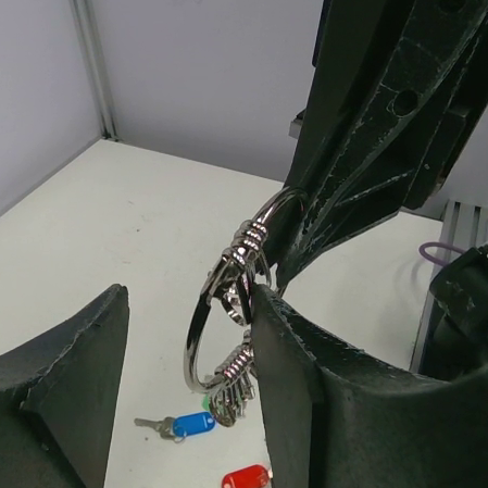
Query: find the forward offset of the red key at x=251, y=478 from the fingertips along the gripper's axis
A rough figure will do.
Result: about 8 millimetres
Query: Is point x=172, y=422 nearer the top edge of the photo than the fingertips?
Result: no
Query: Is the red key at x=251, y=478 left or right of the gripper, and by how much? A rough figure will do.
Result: right 61 millimetres
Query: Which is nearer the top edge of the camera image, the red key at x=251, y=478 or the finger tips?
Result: the finger tips
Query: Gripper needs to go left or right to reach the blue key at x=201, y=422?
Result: right
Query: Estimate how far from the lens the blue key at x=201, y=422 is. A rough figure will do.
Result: about 471 millimetres
